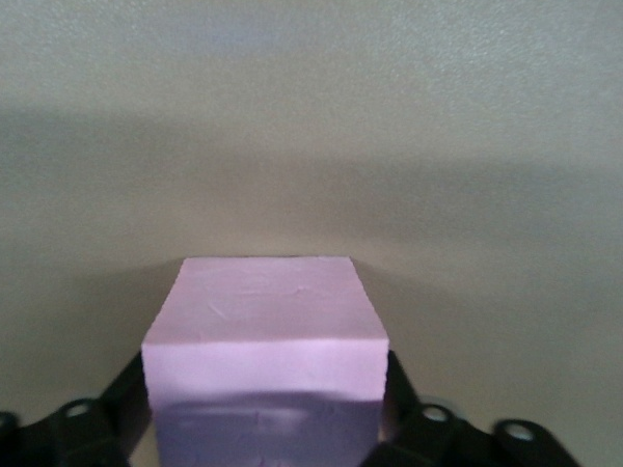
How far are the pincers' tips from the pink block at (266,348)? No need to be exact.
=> around 7 centimetres
